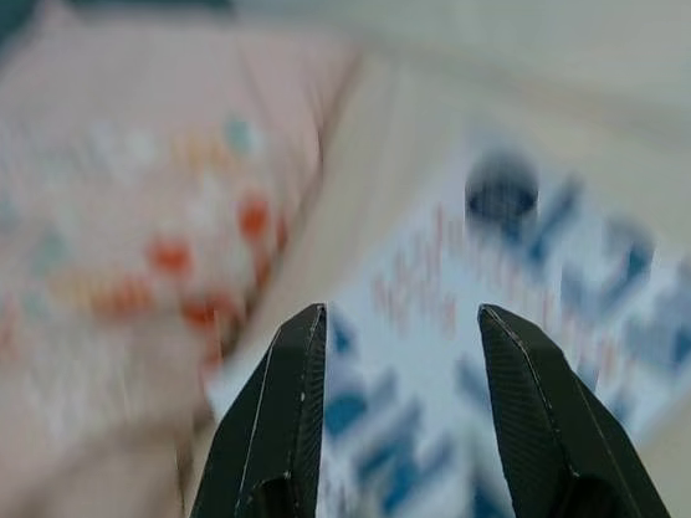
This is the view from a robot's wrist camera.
### If you measured from the camera, would the point at x=223, y=478 or the book cover at x=523, y=286 be closer?
the point at x=223, y=478

### farther from camera: the point at x=308, y=277 or the point at x=271, y=145?
the point at x=271, y=145

### What is the direct line distance between the point at x=379, y=437 and the book cover at x=523, y=286, in centimetres?
about 9.5 centimeters

### How far is the point at x=604, y=254 from where the picture was taken, in centimetres?
about 22.0 centimeters

### From the camera's point of view, which is nearer: the point at x=379, y=437 or the point at x=250, y=145?
the point at x=379, y=437

